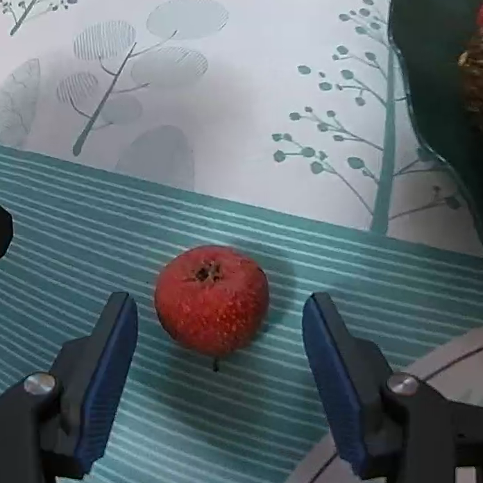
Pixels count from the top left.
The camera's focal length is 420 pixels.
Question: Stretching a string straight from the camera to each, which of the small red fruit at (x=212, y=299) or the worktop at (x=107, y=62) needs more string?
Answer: the worktop

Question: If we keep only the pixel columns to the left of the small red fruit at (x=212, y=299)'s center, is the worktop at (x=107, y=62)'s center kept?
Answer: yes

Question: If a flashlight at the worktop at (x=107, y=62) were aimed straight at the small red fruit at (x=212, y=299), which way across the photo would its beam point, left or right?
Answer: right

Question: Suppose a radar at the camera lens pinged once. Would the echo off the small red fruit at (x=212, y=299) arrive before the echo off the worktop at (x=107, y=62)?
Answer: yes

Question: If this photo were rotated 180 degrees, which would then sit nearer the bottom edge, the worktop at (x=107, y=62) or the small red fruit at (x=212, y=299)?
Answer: the worktop

